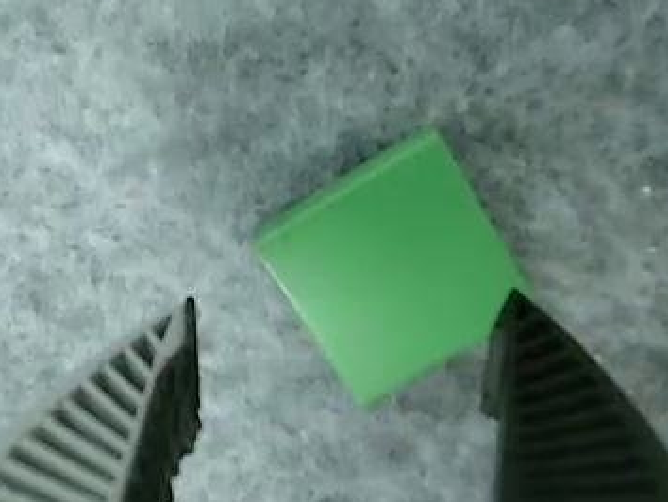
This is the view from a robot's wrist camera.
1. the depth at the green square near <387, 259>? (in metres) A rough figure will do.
0.14 metres.
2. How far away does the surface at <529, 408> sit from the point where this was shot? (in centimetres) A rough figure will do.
10 centimetres.
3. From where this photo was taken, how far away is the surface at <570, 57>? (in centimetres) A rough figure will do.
14 centimetres.
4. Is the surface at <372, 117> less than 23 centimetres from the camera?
Yes.
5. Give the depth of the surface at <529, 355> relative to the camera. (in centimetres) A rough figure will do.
11 centimetres.
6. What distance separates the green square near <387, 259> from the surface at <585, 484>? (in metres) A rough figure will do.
0.06 metres.
